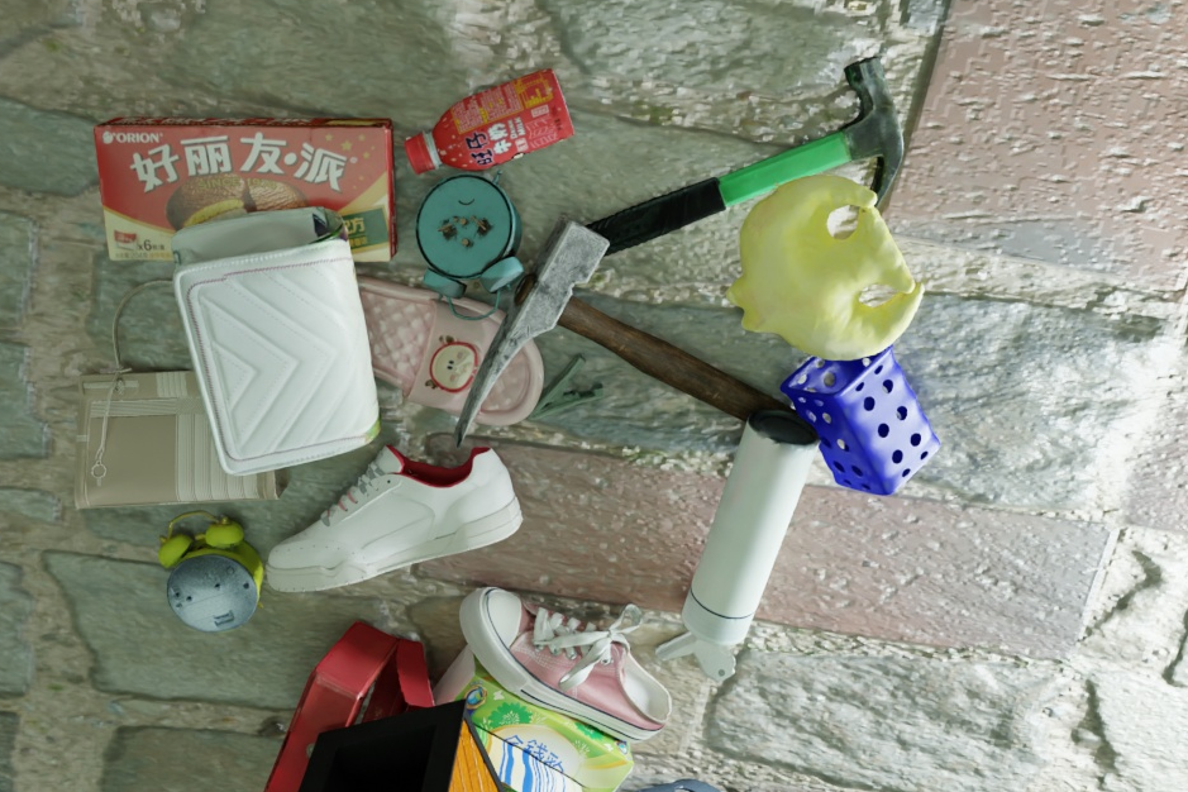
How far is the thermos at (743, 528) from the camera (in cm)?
106.6
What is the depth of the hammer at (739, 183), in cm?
100.9
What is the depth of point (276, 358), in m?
0.900
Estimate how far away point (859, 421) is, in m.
0.999
